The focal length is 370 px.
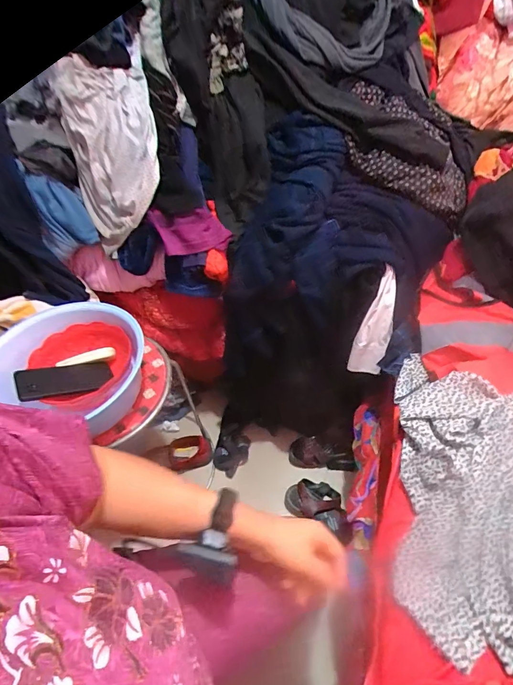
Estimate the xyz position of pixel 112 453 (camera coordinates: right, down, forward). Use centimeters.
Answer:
(-17.0, 13.1, 43.3)

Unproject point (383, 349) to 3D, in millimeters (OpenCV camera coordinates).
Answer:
(250, 14, 725)

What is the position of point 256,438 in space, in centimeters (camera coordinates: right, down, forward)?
(-0.1, 28.3, 108.1)

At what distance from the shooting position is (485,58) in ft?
3.34

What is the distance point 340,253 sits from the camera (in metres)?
0.67

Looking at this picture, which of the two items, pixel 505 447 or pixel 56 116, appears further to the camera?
pixel 56 116

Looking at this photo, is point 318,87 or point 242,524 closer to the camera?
point 242,524

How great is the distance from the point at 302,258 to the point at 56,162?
19.86 inches

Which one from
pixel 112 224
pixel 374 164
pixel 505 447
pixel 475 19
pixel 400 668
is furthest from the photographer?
pixel 475 19

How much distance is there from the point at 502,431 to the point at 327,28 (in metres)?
0.70

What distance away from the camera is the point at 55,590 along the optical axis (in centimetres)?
22.4

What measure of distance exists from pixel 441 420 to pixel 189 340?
58.6 centimetres

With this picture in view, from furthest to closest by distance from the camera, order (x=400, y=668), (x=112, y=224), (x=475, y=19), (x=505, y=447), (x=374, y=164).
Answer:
(x=475, y=19) → (x=112, y=224) → (x=374, y=164) → (x=505, y=447) → (x=400, y=668)

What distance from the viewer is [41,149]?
0.70m

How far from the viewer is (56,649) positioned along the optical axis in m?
0.21

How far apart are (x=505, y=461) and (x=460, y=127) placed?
2.281 feet

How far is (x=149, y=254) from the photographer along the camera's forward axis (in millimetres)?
763

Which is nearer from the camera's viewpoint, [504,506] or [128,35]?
[504,506]

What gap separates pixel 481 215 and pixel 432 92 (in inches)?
18.54

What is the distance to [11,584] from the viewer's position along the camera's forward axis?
8.03 inches

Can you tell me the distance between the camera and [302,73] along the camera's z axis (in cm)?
68.0

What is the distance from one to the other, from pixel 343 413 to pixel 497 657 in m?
0.66

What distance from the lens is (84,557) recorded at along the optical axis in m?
0.26
